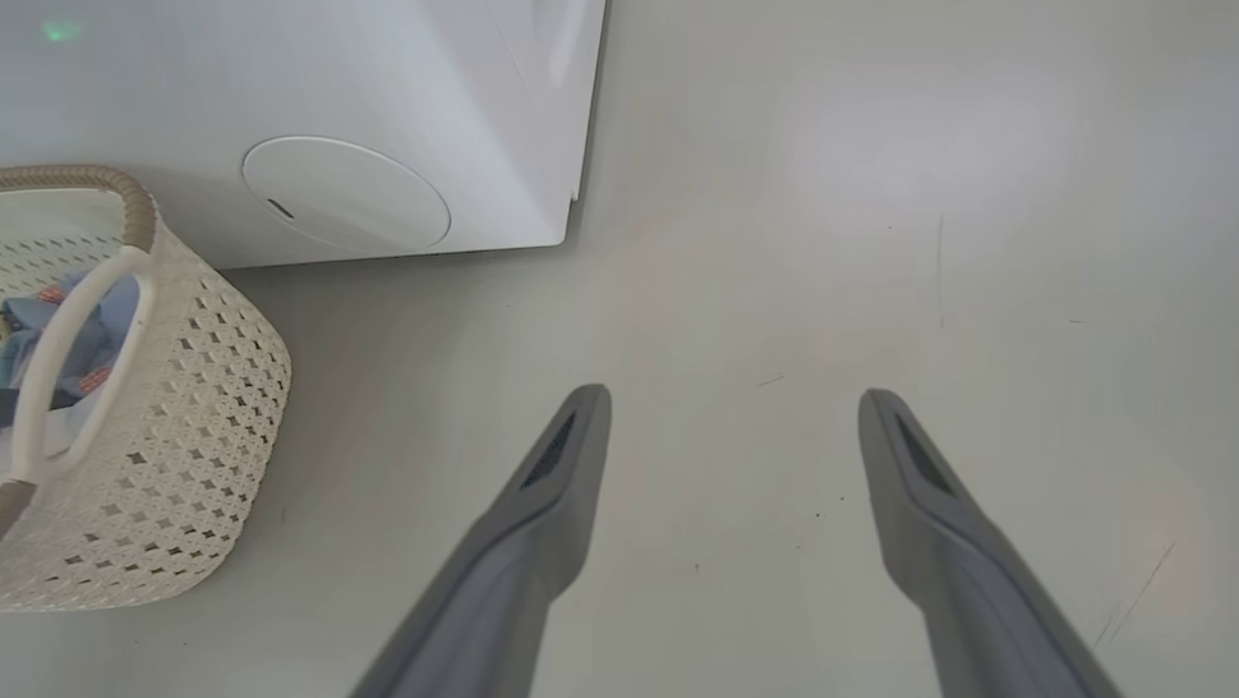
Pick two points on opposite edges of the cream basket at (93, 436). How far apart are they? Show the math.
Actual size ≈ 21.0 cm
Edges: (93, 166), (93, 607)
Size in the image = 607 − 166 = 441 px
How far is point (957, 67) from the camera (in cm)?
42.7
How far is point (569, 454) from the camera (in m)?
0.081
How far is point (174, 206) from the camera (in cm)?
34.9
